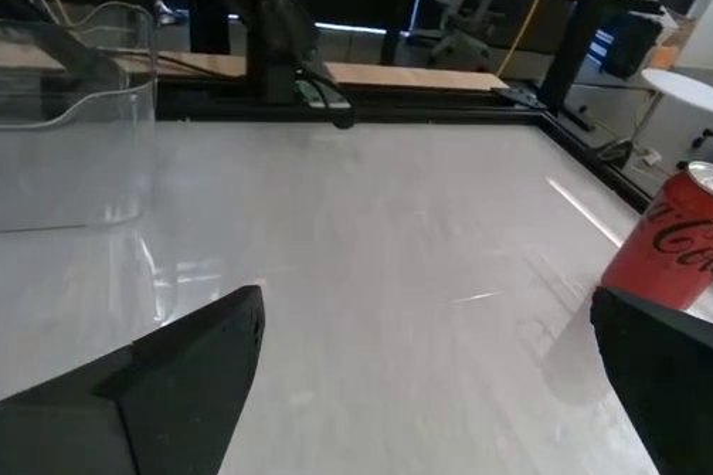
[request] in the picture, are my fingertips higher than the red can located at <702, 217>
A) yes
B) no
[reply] B
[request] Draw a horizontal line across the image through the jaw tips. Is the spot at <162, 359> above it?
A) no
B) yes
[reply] A
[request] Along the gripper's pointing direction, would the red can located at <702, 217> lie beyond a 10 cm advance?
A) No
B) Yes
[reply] B
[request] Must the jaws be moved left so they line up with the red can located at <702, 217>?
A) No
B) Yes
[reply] A
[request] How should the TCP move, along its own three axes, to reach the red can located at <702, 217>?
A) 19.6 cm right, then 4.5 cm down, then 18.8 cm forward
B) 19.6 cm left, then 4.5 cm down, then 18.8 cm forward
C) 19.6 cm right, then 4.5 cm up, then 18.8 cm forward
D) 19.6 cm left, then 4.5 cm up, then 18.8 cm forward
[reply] A
